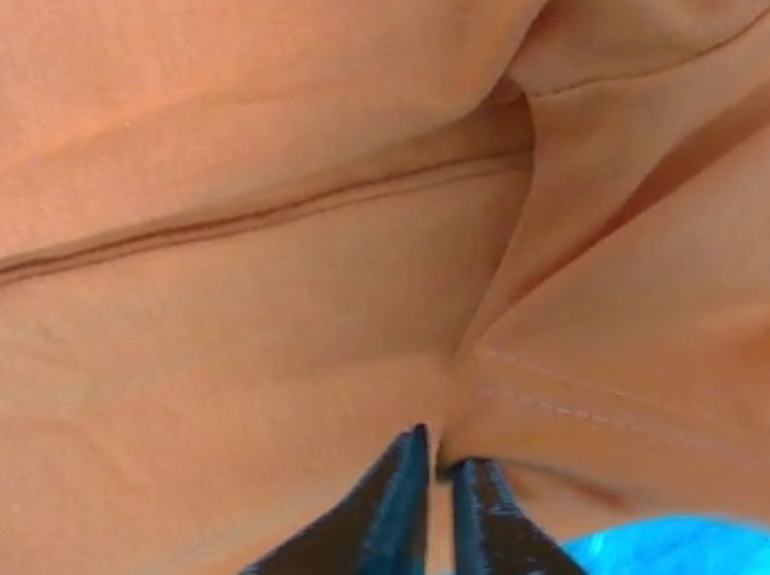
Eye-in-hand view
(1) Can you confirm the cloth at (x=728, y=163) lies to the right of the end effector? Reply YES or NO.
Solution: YES
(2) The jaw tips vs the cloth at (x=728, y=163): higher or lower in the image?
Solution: Lower.
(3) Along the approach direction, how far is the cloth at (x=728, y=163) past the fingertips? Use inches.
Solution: Approx. 1.8 inches.
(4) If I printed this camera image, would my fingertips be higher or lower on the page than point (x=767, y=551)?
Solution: Higher.
